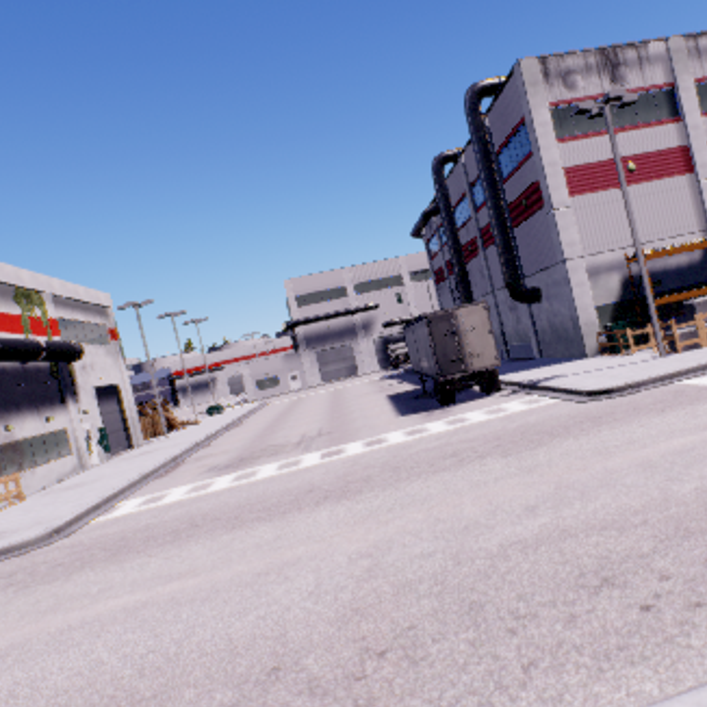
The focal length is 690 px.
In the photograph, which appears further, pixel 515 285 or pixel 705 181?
pixel 515 285

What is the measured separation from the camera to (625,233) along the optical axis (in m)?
32.5

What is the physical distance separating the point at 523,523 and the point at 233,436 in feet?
109

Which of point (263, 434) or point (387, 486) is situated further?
point (263, 434)

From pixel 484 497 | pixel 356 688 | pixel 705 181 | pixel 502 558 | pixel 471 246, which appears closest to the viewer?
pixel 356 688

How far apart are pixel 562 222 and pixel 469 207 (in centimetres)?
1753

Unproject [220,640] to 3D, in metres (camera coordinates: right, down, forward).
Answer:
(-1.49, 3.43, 8.91)

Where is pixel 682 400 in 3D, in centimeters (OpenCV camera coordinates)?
(832, 119, 1635)

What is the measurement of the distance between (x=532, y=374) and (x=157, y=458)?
1850 cm

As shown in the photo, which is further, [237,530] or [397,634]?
[237,530]

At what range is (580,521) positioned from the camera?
30.7ft

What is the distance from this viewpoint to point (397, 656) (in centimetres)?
696

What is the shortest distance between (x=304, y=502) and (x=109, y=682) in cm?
783

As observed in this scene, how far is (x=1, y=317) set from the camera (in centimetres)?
3644

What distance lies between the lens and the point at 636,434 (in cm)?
1383

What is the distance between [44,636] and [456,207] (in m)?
47.6

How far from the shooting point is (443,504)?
12.5m

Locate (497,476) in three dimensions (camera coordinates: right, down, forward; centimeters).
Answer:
(293, 243, 1356)

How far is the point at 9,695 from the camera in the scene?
9209 mm

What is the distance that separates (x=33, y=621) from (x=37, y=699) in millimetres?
3906

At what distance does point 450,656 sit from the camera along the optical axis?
21.7 feet

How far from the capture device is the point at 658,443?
12.6 m

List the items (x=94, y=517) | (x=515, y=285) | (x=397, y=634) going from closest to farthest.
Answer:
(x=397, y=634), (x=94, y=517), (x=515, y=285)
